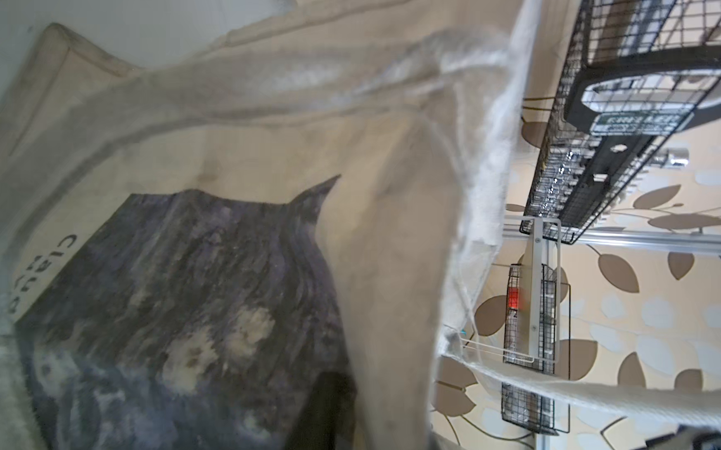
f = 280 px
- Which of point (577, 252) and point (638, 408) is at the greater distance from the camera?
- point (577, 252)
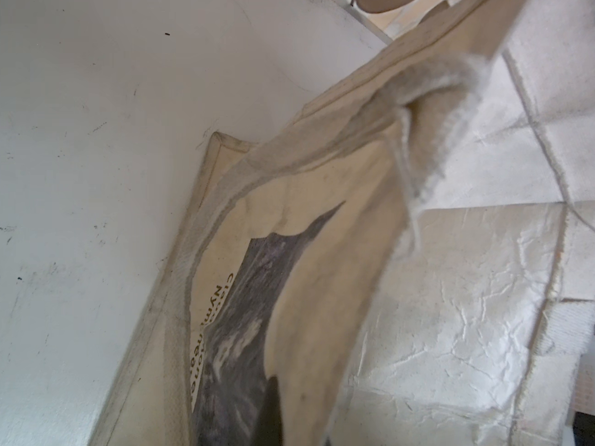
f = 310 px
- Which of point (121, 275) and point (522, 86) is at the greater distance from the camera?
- point (121, 275)
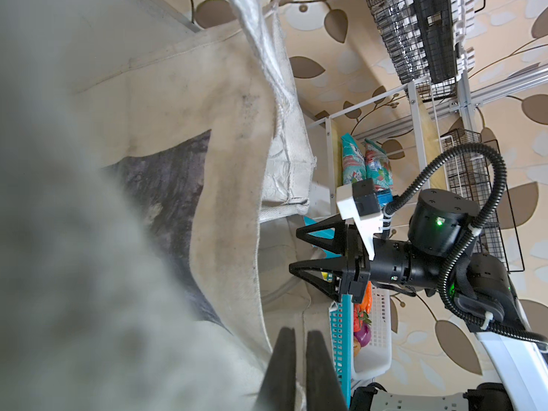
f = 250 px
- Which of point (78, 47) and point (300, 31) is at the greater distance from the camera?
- point (300, 31)
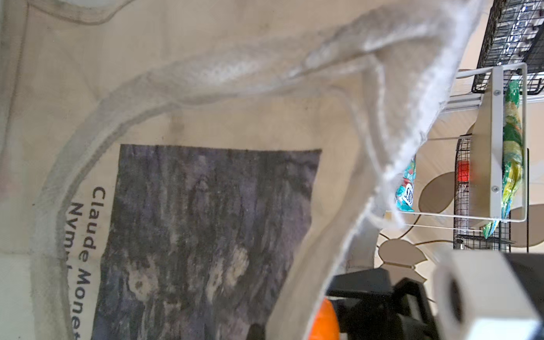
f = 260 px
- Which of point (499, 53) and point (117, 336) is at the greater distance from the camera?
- point (499, 53)
